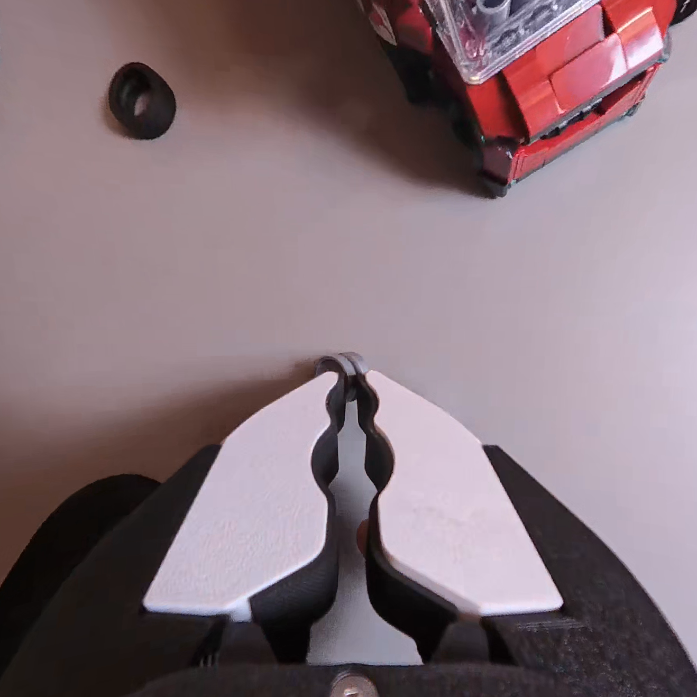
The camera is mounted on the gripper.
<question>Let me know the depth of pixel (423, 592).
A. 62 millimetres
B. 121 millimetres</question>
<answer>A</answer>
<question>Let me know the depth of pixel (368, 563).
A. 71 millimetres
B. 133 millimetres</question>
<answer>A</answer>
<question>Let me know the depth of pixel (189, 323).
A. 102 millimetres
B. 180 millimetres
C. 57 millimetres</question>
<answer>B</answer>
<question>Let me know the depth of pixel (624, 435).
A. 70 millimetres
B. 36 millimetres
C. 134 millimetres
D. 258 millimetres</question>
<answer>C</answer>
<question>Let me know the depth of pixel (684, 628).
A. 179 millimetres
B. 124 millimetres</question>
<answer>B</answer>
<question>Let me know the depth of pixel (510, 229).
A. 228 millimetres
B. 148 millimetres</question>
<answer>B</answer>
